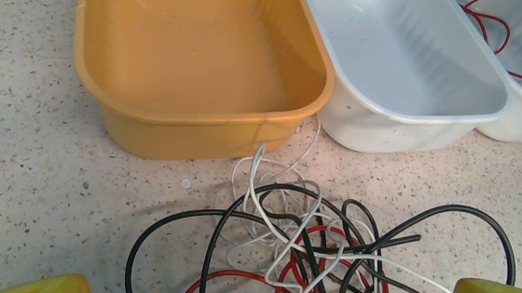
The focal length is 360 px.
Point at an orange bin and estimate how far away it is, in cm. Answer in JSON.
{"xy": [203, 62], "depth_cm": 31.2}
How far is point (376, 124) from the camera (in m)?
0.259
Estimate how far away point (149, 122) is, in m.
0.196
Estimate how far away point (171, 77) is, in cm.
29.4
